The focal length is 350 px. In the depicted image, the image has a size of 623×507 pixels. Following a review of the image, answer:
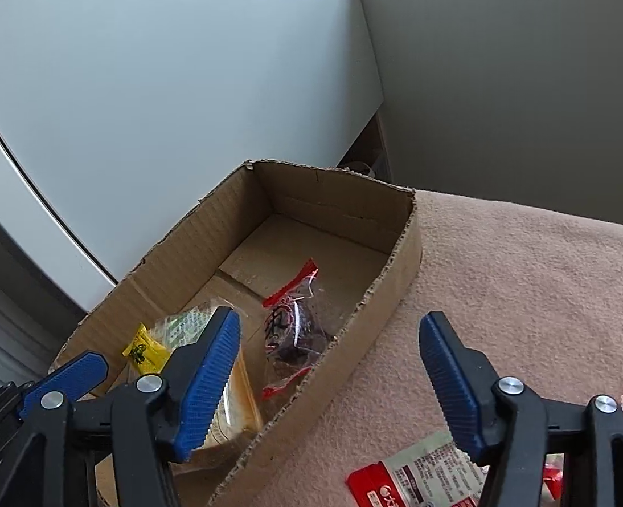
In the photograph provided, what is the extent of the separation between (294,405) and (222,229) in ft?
0.597

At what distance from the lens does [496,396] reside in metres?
0.072

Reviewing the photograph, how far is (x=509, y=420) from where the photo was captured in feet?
0.214

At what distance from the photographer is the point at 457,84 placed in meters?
0.565

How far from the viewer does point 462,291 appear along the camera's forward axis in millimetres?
220

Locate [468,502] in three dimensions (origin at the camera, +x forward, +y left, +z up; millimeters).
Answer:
(125, -72, -121)

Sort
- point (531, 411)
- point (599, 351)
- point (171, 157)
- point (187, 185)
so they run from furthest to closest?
point (187, 185), point (171, 157), point (599, 351), point (531, 411)

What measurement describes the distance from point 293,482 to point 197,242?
0.194m

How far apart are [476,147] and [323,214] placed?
52.8 cm

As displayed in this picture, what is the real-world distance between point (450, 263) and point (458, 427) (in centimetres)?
17.6

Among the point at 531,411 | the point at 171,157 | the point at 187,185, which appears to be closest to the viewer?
the point at 531,411

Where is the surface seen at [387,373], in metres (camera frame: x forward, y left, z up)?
(0.201, -0.045, -0.074)

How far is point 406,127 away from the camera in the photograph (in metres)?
0.702

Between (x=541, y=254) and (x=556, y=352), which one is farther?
(x=541, y=254)

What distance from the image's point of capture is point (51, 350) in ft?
1.107

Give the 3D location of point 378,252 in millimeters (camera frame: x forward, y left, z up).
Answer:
(260, -50, 0)

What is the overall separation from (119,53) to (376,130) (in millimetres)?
604

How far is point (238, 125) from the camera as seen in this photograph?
37.5 cm

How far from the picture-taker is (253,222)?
314mm

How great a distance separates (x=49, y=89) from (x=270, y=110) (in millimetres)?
276

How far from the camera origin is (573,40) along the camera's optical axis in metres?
0.375

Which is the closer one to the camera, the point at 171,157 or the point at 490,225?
the point at 490,225

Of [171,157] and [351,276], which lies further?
[171,157]
